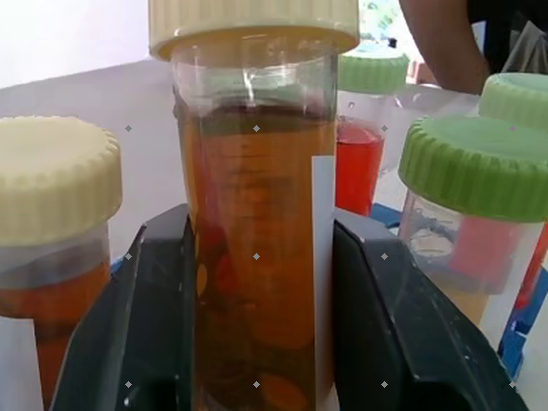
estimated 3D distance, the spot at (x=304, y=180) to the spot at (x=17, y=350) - 0.07 m
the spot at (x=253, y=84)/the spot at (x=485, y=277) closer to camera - the spot at (x=253, y=84)
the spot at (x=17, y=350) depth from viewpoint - 0.11 m
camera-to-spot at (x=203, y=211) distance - 0.08 m
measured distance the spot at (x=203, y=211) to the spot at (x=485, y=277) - 0.08 m
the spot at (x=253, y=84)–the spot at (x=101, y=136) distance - 0.05 m
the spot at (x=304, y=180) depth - 0.08 m
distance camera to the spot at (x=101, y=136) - 0.11 m
